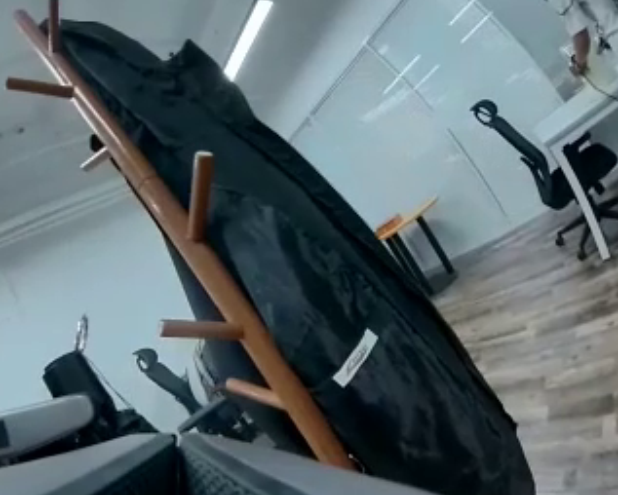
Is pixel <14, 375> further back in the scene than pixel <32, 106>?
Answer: no
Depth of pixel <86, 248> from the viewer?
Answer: around 2.53 m
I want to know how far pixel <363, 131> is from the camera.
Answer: around 3.62 m
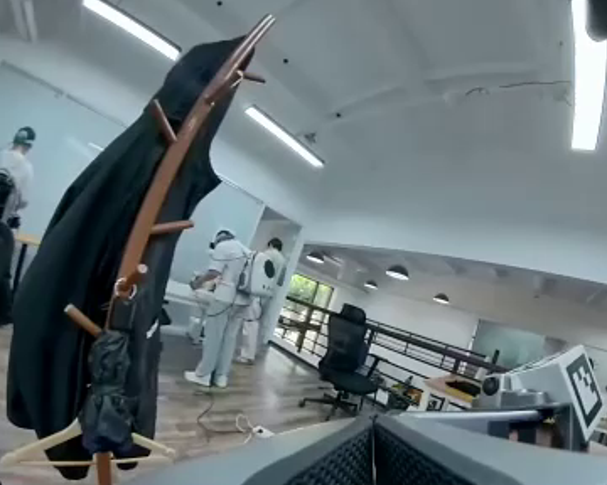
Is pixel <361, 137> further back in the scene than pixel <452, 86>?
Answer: yes
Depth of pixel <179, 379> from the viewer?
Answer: around 2.18 m
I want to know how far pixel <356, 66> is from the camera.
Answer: around 2.79 m
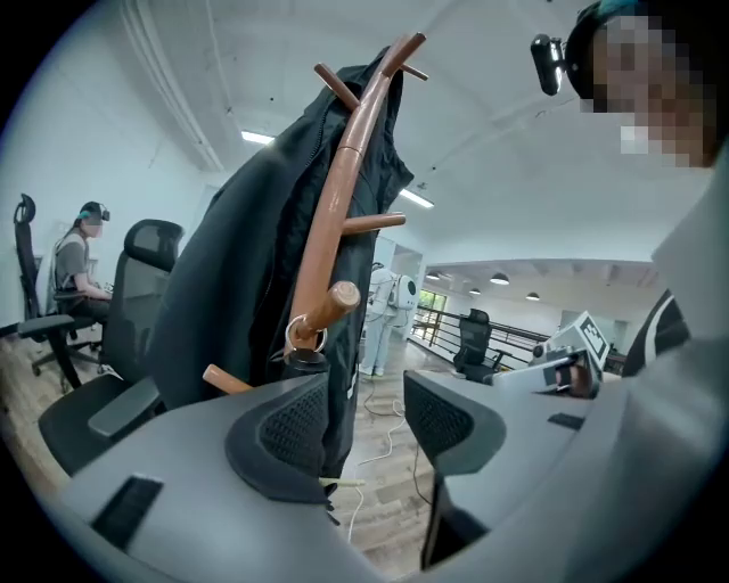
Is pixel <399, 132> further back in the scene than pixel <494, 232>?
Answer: no
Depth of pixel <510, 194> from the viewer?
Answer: around 2.37 m
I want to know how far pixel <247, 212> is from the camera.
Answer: around 0.17 m
